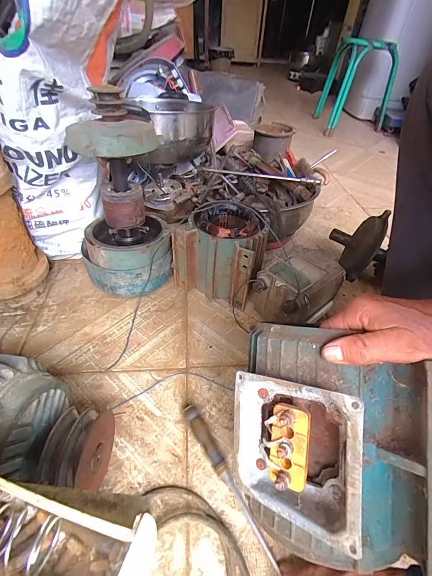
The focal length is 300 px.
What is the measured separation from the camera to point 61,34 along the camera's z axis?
0.473 meters

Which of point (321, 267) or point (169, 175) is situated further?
point (169, 175)

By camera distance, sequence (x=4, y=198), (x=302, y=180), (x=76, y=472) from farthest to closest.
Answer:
(x=302, y=180)
(x=4, y=198)
(x=76, y=472)

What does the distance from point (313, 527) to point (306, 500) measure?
1.07 inches

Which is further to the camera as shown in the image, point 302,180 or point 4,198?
point 302,180

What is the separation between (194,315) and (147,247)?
169mm

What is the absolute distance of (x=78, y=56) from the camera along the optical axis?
1.788ft

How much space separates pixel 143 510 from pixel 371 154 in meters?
1.653

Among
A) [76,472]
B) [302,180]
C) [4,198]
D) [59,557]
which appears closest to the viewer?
[59,557]

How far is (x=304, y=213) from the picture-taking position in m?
0.725

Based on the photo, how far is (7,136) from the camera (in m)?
0.486

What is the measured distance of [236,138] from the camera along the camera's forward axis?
3.611 feet

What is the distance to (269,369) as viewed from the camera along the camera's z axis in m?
0.300

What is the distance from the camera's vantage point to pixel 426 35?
1.574m

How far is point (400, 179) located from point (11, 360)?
54.3 cm

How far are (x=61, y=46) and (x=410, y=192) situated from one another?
1.940ft

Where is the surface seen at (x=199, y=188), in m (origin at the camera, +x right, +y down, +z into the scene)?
(-0.040, -0.238, 0.704)

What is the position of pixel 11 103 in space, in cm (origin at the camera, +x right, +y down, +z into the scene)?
(-31.0, -28.1, 44.9)

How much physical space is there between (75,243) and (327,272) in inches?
22.28

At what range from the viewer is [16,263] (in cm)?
56.9

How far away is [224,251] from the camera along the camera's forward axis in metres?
0.564

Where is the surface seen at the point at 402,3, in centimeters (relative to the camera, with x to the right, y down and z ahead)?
(95.5, -145.8, 151.3)
